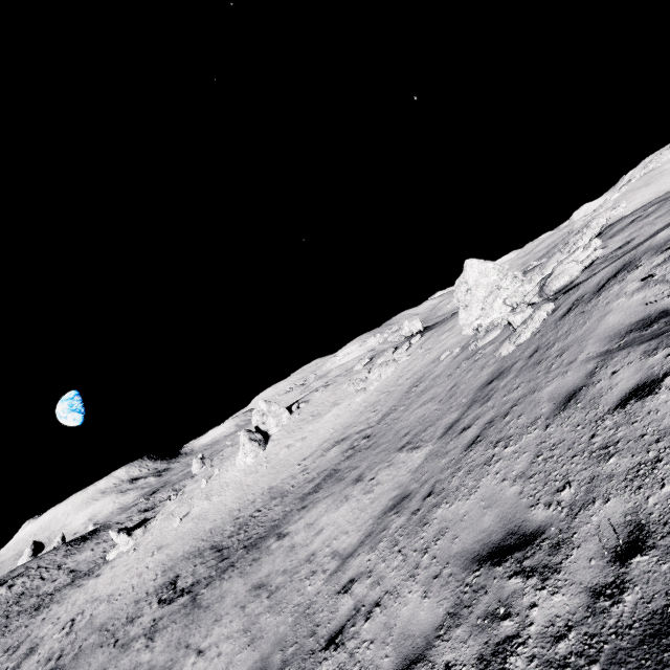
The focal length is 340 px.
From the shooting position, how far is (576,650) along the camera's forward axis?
2.62 meters

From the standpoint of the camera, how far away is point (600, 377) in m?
4.99

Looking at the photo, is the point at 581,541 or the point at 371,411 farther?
the point at 371,411

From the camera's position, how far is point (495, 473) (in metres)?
5.36

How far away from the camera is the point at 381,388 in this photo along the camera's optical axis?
23.2 metres

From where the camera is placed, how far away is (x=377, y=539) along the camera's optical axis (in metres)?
7.12

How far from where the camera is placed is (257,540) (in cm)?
1485

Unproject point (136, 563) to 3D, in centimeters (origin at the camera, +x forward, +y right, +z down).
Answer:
(2423, -1435, 1655)

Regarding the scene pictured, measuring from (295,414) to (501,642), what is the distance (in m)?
28.8

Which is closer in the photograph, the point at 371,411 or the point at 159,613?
the point at 159,613

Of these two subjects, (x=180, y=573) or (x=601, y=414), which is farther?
(x=180, y=573)

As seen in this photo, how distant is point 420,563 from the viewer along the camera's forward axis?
5.20 metres

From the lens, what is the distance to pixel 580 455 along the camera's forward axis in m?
4.13

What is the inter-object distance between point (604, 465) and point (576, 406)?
139 cm

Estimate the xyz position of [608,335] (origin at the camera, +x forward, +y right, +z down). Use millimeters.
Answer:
(5781, 4724, 9)

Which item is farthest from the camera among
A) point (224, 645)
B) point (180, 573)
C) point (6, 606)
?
point (6, 606)

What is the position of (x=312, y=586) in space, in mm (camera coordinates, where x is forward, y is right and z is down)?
(8031, -540, 6036)

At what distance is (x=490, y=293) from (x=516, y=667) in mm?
14844

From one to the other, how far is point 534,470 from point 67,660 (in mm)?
24256

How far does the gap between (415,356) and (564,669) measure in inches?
835

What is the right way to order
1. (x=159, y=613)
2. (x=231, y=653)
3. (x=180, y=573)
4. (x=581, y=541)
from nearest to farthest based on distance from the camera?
(x=581, y=541) → (x=231, y=653) → (x=159, y=613) → (x=180, y=573)

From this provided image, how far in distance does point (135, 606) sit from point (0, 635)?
27448mm

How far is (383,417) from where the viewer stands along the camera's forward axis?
1747cm
